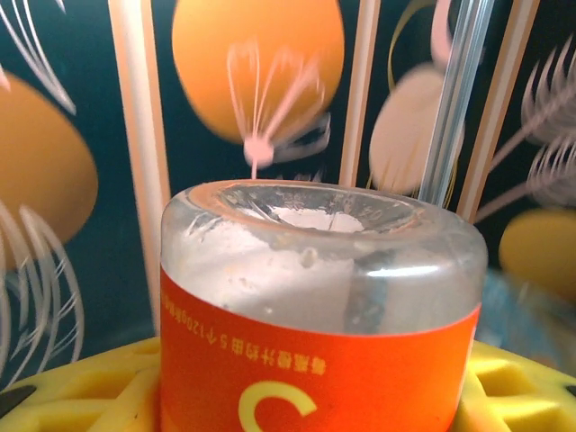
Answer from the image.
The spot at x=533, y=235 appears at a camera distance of 670mm.
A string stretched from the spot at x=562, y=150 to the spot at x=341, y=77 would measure 401mm.
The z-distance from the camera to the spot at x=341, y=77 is 564mm.
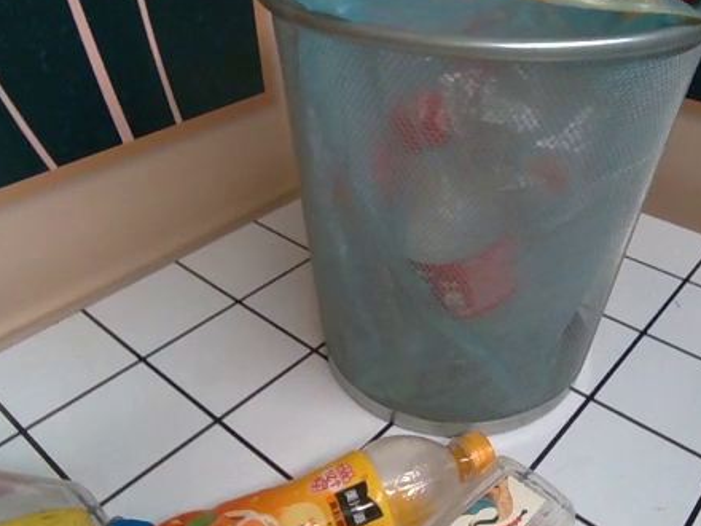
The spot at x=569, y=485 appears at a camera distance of 403mm.
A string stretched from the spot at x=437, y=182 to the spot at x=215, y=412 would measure 265mm.
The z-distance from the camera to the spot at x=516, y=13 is 265mm.
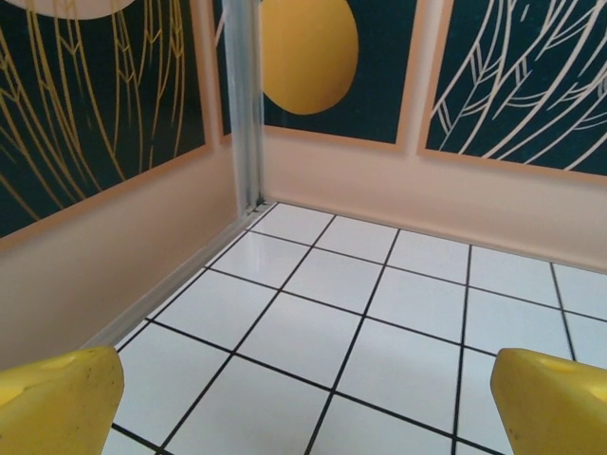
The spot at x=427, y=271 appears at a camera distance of 468mm.
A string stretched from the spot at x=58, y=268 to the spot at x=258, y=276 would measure 207mm.
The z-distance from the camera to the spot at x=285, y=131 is 604mm.
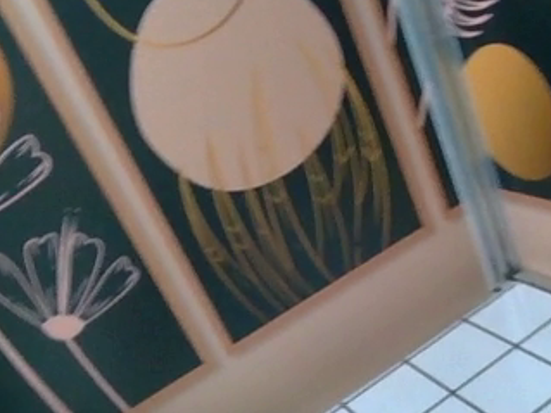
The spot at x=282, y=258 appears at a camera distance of 863mm.
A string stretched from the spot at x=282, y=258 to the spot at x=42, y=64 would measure 351mm.
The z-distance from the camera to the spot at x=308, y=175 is 858mm.
